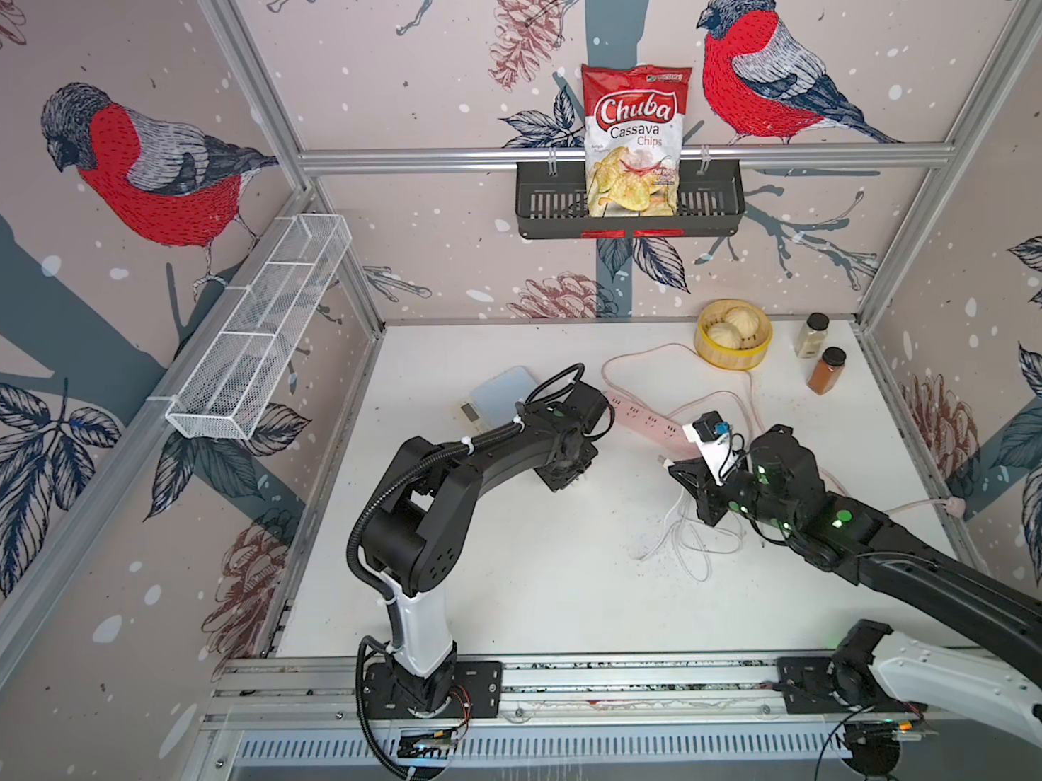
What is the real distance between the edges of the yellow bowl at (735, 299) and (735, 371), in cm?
17.8
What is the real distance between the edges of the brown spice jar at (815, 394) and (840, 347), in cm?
11.4
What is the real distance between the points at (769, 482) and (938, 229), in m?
0.754
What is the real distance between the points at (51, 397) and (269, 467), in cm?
37.4
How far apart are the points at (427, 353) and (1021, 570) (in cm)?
119.8
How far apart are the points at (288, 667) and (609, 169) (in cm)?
93.2
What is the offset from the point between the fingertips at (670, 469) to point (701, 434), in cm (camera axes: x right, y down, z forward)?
2.5, -6.7, -10.3
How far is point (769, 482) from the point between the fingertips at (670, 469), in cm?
19.8
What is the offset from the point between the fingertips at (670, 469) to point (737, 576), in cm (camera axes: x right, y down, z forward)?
12.4, 19.7, 8.6
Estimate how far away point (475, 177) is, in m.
1.011
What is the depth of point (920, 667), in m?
0.584
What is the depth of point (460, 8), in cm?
80.3
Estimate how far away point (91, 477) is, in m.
0.573
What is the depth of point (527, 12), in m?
0.803
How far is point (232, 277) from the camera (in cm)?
79.9
